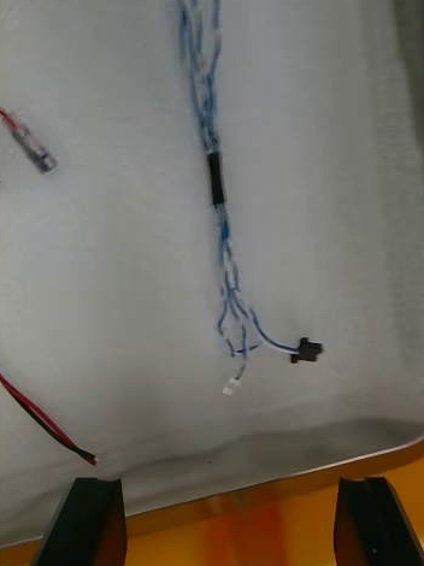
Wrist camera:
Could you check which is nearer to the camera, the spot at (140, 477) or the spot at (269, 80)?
The spot at (269, 80), I think.

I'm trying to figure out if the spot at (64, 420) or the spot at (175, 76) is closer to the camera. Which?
The closer one is the spot at (175, 76).

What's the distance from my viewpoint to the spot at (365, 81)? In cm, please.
Around 16.6 centimeters.

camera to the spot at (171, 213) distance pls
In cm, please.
Its depth is about 17.9 centimeters.

